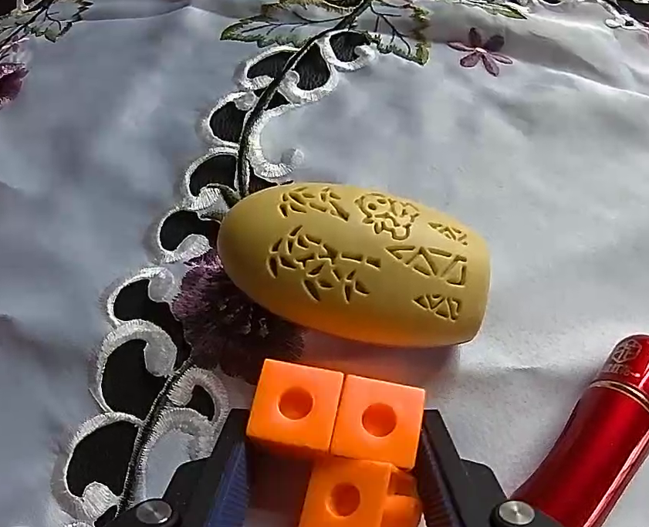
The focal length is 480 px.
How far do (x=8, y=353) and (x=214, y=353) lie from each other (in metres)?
0.07

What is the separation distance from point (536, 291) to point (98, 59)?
0.21 metres

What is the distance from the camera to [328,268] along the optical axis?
11.7 centimetres

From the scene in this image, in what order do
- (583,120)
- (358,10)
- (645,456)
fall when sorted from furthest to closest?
(358,10)
(583,120)
(645,456)

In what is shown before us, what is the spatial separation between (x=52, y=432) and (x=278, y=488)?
0.07 m

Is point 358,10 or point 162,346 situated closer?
point 162,346

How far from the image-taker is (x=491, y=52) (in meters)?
0.20

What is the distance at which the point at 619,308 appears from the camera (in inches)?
5.45

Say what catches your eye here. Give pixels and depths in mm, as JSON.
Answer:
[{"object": "counter", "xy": [498, 127], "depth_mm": 175}, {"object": "orange blocks", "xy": [345, 467], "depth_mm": 100}, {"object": "red tube", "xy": [605, 434], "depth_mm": 100}]

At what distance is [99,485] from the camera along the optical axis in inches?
4.38

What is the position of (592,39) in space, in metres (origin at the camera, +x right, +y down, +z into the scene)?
(0.140, -0.122, 0.203)

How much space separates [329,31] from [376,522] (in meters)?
0.20

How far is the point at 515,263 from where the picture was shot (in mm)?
147

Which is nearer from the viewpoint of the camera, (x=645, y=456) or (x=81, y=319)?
(x=645, y=456)

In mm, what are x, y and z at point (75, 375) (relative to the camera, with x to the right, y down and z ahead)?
(-75, 33, 126)

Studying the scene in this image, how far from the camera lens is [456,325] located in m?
0.12

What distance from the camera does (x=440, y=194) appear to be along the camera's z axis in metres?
0.16

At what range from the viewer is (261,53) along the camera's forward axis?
0.19m
